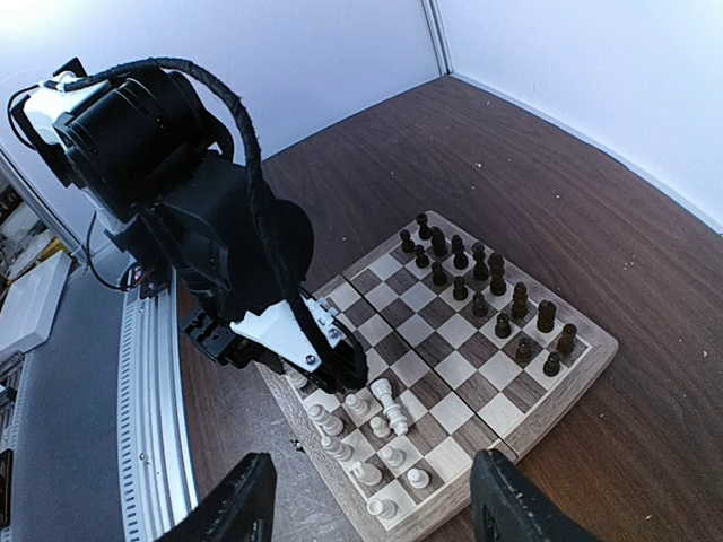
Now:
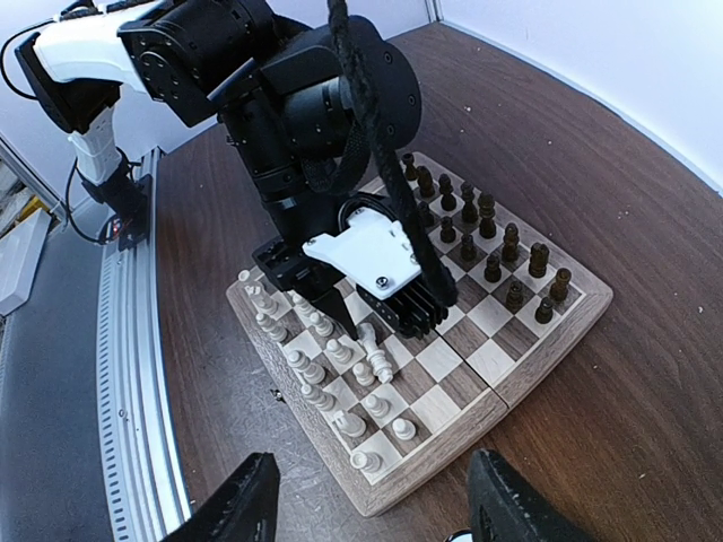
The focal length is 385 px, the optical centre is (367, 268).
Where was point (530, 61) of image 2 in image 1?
[538, 113]
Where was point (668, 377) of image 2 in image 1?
[672, 421]
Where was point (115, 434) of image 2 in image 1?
[135, 476]
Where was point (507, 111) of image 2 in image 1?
[517, 166]
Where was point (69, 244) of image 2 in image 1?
[90, 288]
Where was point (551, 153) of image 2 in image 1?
[559, 207]
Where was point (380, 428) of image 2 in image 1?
[395, 477]
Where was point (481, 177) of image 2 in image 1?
[492, 234]
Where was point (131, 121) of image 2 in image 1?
hidden
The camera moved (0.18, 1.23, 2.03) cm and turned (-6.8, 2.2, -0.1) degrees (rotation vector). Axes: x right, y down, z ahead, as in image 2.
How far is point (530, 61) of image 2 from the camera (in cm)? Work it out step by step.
Same point in image 1: (538, 113)
Lens distortion: too large to triangulate
Estimated depth ≈ 57.0 cm
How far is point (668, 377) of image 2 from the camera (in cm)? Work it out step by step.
Same point in image 1: (672, 421)
Lens distortion: too large to triangulate
Estimated depth ≈ 25.9 cm
